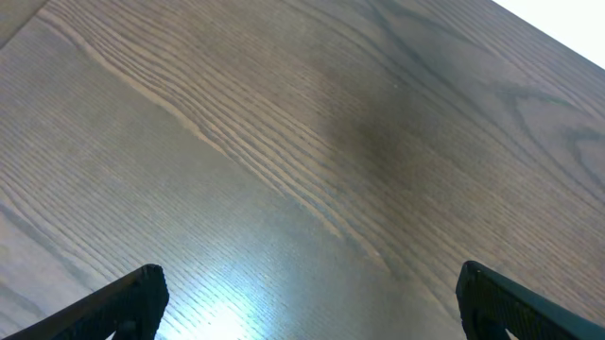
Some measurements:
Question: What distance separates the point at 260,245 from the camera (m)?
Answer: 0.323m

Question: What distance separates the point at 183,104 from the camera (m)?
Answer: 0.344m

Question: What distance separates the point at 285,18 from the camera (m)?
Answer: 0.366m

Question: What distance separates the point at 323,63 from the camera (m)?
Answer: 0.359m

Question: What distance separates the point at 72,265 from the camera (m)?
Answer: 0.310m

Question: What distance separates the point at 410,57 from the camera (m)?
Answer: 0.365m

